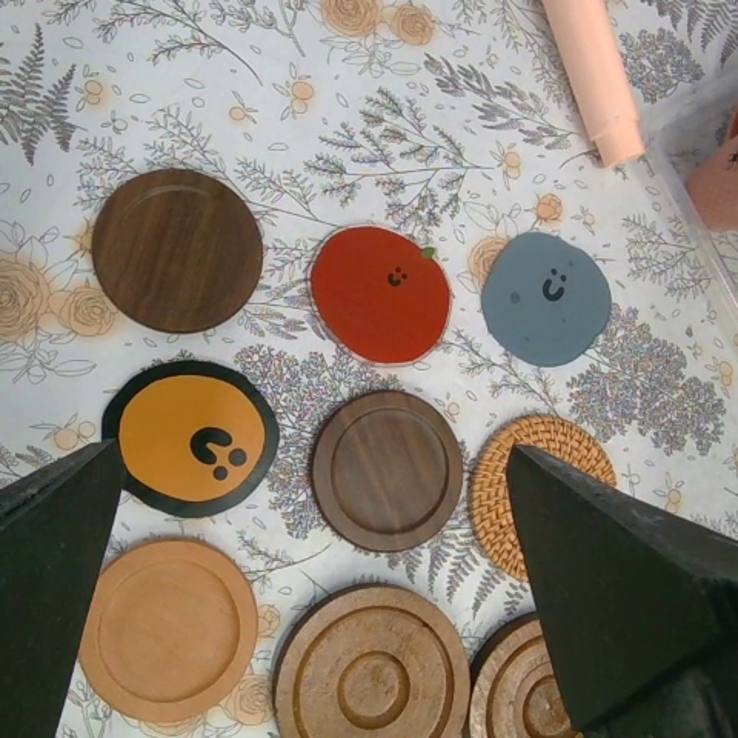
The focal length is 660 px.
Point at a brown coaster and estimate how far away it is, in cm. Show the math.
Position in the image: (176, 234)
Edges: (100, 213), (253, 289)
Apparent span = √((253 - 100)² + (289 - 213)²) = 171 px
Real span ≈ 8.9 cm
Distance from the camera = focal length × real span / apparent span = 660 × 8.9 / 171 = 34.4 cm
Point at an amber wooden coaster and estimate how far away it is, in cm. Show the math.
Position in the image: (369, 680)
Edges: (280, 661), (466, 661)
Apparent span = 466 - 280 = 186 px
Real span ≈ 10.4 cm
Distance from the camera = focal length × real span / apparent span = 660 × 10.4 / 186 = 36.9 cm
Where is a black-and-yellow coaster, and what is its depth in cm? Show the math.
Position in the image: (189, 422)
Edges: (162, 364), (224, 510)
Apparent span = √((224 - 162)² + (510 - 364)²) = 159 px
Real span ≈ 8.3 cm
Distance from the camera = focal length × real span / apparent span = 660 × 8.3 / 159 = 34.5 cm
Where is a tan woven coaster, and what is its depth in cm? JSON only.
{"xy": [492, 511], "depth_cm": 38.3}
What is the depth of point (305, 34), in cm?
39.0
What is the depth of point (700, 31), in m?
0.47
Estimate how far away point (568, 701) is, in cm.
11.4
